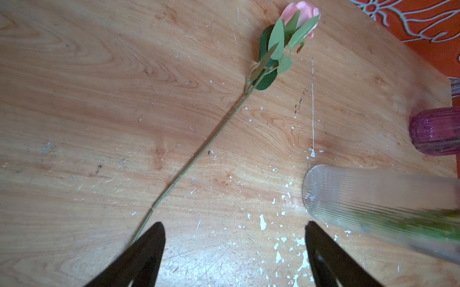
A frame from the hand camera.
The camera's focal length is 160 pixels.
Counting pixel columns from the left edge, does the pink rose at pixel <309, 11> come before the middle column? no
Could the gripper sweep through the whole left half of the photo and hit the leaf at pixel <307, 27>? no
